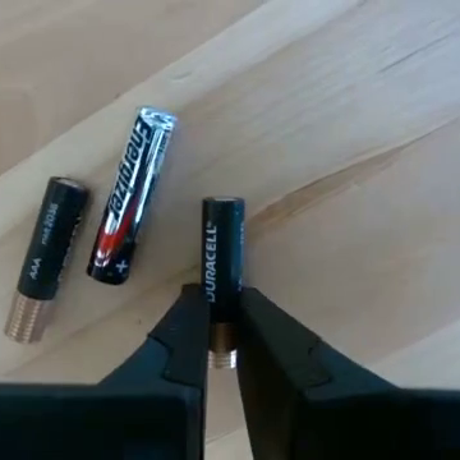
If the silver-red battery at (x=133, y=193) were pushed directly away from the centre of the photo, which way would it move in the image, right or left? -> Left.
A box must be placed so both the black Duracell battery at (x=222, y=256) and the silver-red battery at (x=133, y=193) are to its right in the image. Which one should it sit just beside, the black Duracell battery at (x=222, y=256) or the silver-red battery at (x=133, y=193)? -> The silver-red battery.
